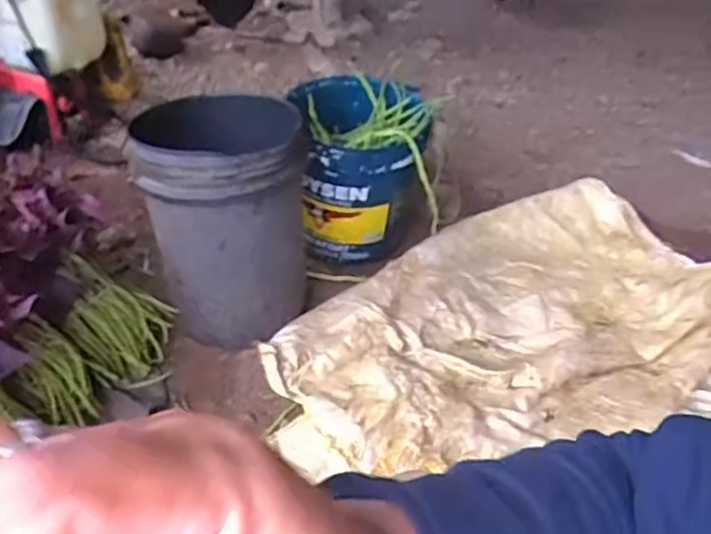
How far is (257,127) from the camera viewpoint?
44.08 inches

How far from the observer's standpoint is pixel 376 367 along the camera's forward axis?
1113 millimetres

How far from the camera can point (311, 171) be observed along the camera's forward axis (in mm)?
1238

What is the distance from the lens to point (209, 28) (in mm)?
2629

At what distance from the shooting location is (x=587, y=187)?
159.6 cm

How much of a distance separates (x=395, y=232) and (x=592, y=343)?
0.47m

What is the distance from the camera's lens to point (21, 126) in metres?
1.73

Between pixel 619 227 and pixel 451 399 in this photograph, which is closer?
pixel 451 399

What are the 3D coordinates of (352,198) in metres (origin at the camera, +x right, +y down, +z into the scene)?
(-0.007, -0.136, 1.287)

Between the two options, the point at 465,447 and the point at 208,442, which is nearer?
the point at 208,442

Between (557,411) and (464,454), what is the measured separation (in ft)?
0.66

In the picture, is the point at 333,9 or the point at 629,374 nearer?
the point at 629,374

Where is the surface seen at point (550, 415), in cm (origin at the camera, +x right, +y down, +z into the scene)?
(32.6, 24.9, 107.8)

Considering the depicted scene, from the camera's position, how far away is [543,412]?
42.60 inches

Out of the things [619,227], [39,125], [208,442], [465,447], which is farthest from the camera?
[39,125]

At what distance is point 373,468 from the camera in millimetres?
939

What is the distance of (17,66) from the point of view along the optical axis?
1.68m

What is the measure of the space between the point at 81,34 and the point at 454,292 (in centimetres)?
120.3

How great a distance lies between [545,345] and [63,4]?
145.8cm

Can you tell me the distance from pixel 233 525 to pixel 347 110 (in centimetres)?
139.9

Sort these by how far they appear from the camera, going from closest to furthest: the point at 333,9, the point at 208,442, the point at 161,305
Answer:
1. the point at 208,442
2. the point at 161,305
3. the point at 333,9

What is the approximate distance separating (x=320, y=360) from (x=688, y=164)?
146.8cm

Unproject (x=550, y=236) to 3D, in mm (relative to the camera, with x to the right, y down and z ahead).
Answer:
(446, -70, 1474)
